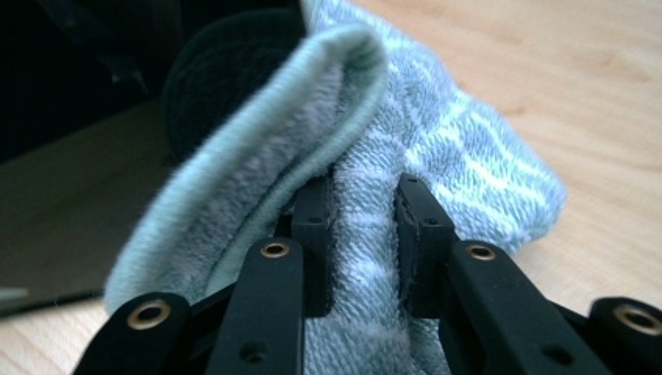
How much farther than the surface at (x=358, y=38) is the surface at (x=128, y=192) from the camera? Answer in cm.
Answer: 5.3 centimeters.
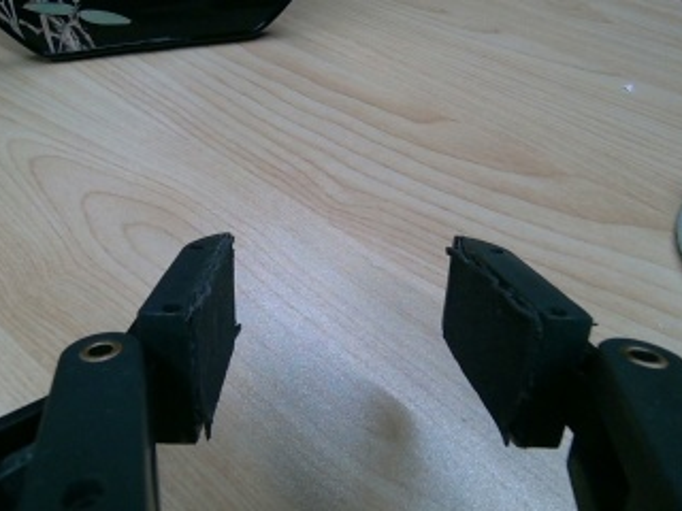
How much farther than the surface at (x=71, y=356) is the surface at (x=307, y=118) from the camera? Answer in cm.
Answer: 13.2 centimeters.
